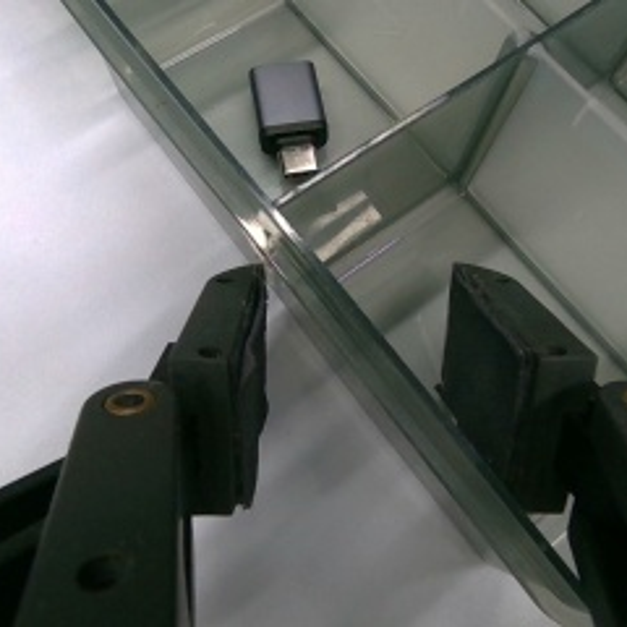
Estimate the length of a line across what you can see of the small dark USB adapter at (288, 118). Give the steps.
Physical size ≈ 1.3 cm
Edges: (259, 123), (321, 114)
Size in pixels = √((321 − 259)² + (123 − 114)²) = 63 px
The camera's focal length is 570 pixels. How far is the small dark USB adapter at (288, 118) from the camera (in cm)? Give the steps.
Depth = focal length × physical size ÷ size in pixels = 570 × 1.3 ÷ 63 = 11.8 cm
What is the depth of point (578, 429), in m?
0.061
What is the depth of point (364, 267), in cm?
11.6
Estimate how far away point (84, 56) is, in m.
0.131
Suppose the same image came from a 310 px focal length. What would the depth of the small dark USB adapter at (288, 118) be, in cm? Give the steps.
Depth = focal length × physical size ÷ size in pixels = 310 × 1.3 ÷ 63 = 6.4 cm
